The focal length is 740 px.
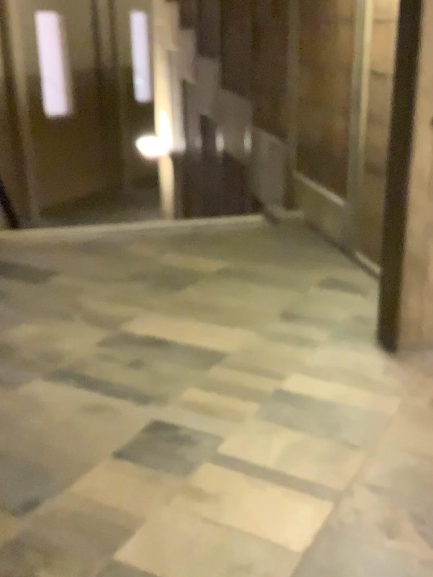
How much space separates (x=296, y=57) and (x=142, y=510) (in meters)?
3.39

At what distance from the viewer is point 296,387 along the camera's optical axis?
2.89 m

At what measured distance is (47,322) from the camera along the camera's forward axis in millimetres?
3538

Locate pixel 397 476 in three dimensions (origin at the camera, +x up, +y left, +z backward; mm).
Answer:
(-589, -570, -2327)

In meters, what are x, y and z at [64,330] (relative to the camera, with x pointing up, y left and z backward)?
(-0.19, 0.71, -3.46)

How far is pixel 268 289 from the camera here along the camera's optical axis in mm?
3902

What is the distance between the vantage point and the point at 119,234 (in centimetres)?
495

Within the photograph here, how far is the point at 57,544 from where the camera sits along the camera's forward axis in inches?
80.4

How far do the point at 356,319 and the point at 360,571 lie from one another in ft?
5.56

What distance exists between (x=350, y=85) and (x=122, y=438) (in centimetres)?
259

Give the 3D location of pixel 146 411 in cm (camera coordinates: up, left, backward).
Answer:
(-45, 26, -273)

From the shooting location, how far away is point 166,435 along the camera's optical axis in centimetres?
257

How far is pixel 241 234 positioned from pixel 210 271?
0.76 m

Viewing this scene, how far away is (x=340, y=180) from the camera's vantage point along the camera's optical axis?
444 centimetres

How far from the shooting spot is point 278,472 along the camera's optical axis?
2349 millimetres

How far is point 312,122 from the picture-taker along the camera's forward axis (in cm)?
465
